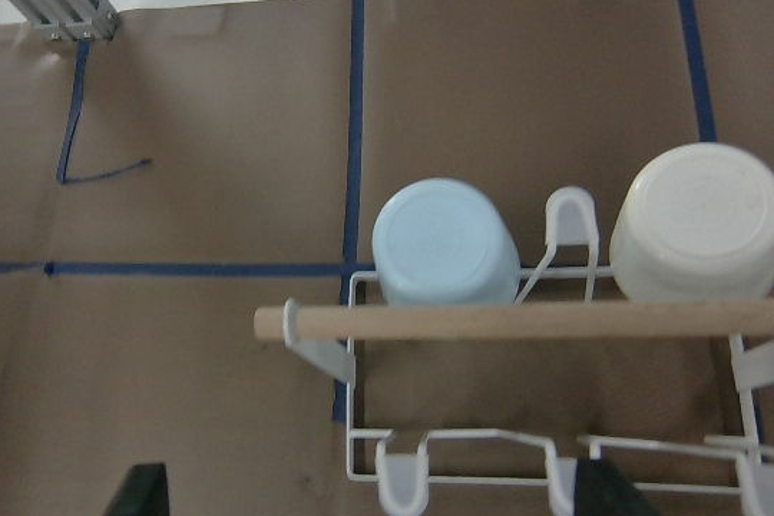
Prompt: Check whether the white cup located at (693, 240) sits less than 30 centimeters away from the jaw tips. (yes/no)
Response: yes

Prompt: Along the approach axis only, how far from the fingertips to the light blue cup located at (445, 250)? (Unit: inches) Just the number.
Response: 5.5

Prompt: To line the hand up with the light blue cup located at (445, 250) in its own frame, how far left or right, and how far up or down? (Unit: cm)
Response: right 4.4, up 3.6

